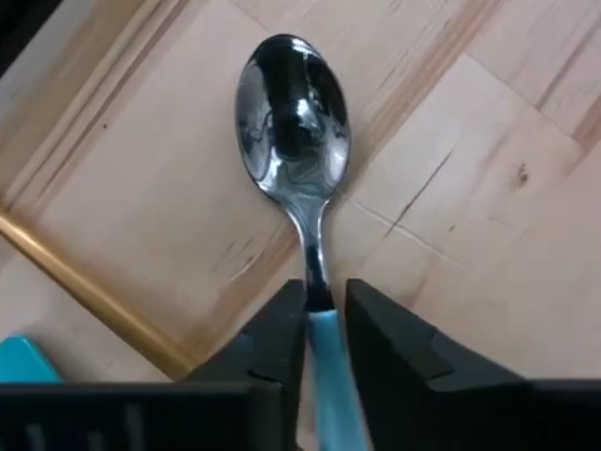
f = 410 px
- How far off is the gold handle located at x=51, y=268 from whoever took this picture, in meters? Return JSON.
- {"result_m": 0.108}
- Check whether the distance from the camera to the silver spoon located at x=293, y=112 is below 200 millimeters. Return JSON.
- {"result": true}
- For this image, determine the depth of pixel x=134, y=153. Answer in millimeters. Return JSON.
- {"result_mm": 108}
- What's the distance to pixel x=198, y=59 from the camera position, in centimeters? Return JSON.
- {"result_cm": 10.7}
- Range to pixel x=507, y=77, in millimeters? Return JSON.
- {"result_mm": 106}
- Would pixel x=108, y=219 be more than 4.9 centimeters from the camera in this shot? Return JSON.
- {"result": true}
